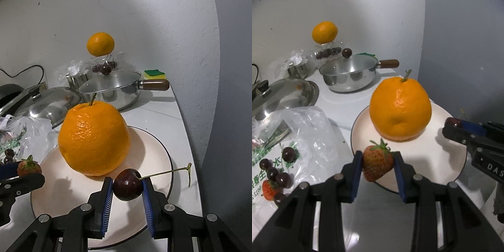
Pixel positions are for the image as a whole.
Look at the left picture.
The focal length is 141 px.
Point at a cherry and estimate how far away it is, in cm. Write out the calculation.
Position in the image: (127, 187)
Edges: (121, 171), (134, 199)
Size in the image = √((134 - 121)² + (199 - 171)²) = 31 px
Real size ≈ 2.5 cm
Depth = focal length × real size / size in the image = 141 × 2.5 / 31 = 11.4 cm
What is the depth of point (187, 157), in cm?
19.8
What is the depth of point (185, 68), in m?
0.51
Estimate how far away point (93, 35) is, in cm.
36.2
